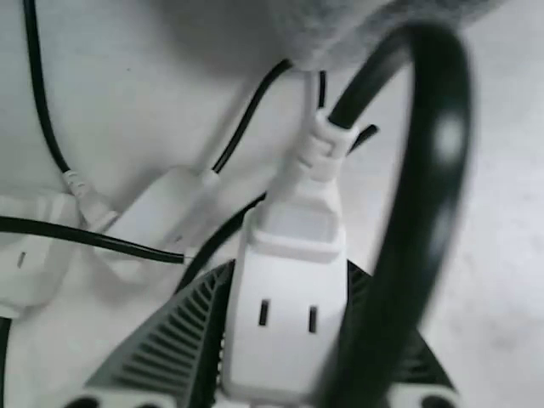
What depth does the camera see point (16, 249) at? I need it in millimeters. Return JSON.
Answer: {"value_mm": 168}
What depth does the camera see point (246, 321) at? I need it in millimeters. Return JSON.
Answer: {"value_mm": 100}
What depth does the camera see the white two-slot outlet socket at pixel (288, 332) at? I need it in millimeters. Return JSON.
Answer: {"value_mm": 98}
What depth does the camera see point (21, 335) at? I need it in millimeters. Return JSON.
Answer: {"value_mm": 183}
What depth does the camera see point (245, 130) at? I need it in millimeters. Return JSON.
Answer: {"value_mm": 204}
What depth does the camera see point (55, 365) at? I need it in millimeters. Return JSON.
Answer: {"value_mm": 181}
